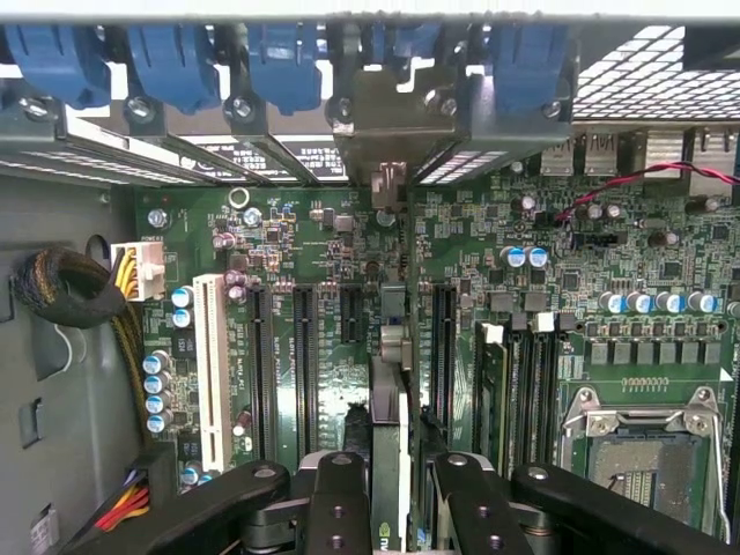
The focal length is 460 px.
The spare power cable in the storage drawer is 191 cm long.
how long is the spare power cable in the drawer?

191 cm

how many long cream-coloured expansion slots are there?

Just one

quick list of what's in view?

A green motherboard, blue latches, metal slot brackets, bundled cables, a processor socket and a black gripper.

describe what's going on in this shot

A black gripper is reaching into an open computer case, around a card standing upright near the middle of the board. Blue latches line the top edge, and a processor socket with a metal frame sits at the lower right. A sleeved cable bundle runs along the left side.

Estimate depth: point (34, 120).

3.5 inches from the camera.

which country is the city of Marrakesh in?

Morocco

